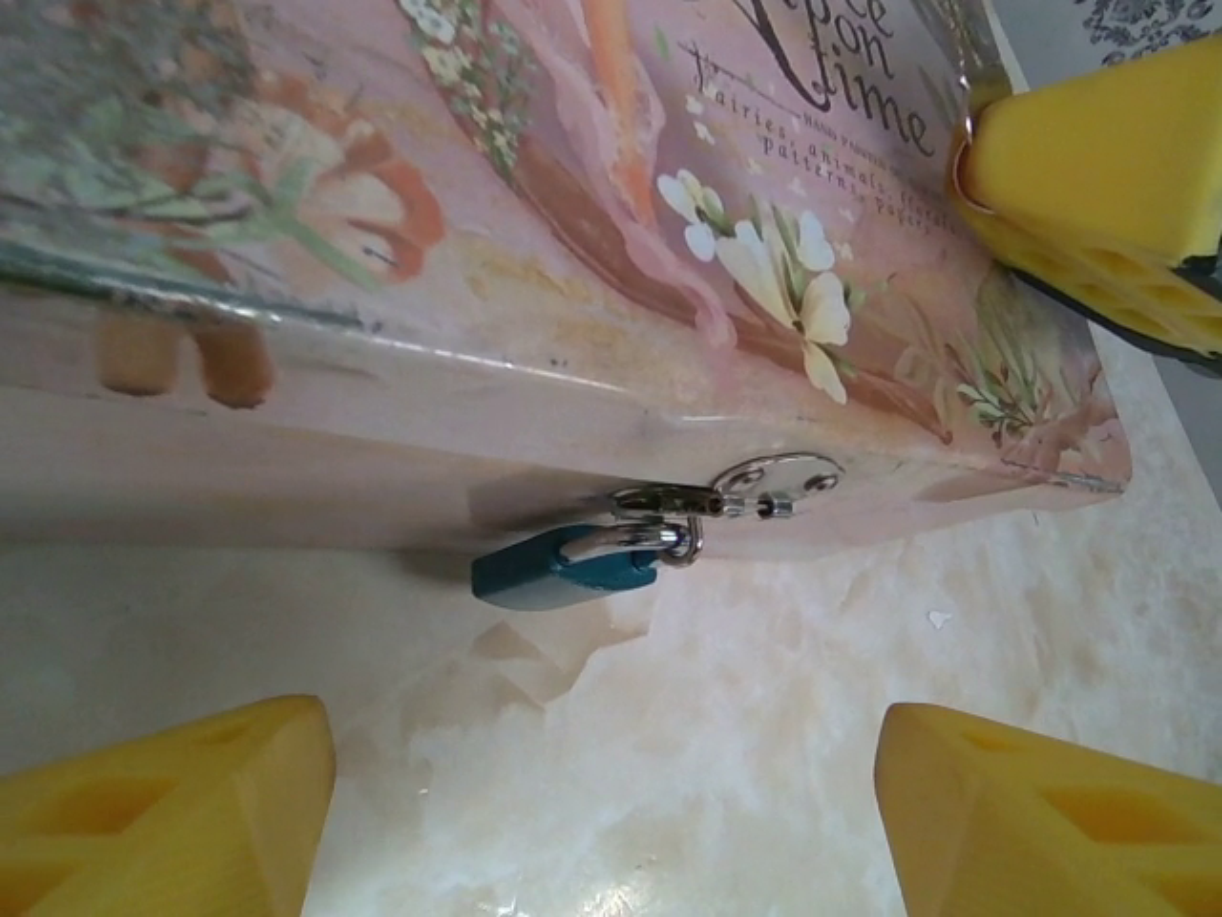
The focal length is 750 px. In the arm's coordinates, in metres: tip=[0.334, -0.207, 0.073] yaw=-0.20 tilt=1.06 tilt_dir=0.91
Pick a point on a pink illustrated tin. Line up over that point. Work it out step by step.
Pink illustrated tin: at (573, 230)
Spot straight below the gripper: (403, 759)
Error right in the image: about -0.028 m, after correcting for the viewing angle (in raw pixels, the point is right of the landing spot)
Error up in the image: about 0.045 m
Image right, in the arm's axes = (cos(yaw), sin(yaw)) = (cos(-0.20), sin(-0.20)) = (0.980, -0.199)
Image up, in the arm's axes = (-sin(yaw), cos(yaw)) = (0.199, 0.980)
Move = error right * image right + error up * image up = -0.028 * (0.980, -0.199) + 0.045 * (0.199, 0.980) = (-0.018, 0.050) m
Goal = tip + move = (0.334, -0.207) + (-0.018, 0.050) = (0.316, -0.157) m
Distance to move = sqrt((-0.018)^2 + 0.050^2) = 0.053 m
Already lined up (within 0.02 m)? 0.053 >= 0.02, so no
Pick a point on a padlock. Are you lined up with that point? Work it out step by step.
Padlock: at (564, 568)
Spot straight below the gripper: (403, 759)
Error right in the image: about 0.006 m
Error up in the image: about 0.028 m
Image right, in the arm's axes = (cos(yaw), sin(yaw)) = (cos(-0.20), sin(-0.20)) = (0.980, -0.199)
Image up, in the arm's axes = (-sin(yaw), cos(yaw)) = (0.199, 0.980)
Move = error right * image right + error up * image up = 0.006 * (0.980, -0.199) + 0.028 * (0.199, 0.980) = (0.011, 0.026) m
Goal = tip + move = (0.334, -0.207) + (0.011, 0.026) = (0.345, -0.181) m
Distance to move = sqrt(0.011^2 + 0.026^2) = 0.028 m
Lined up (within 0.02 m)? 0.028 >= 0.02, so no
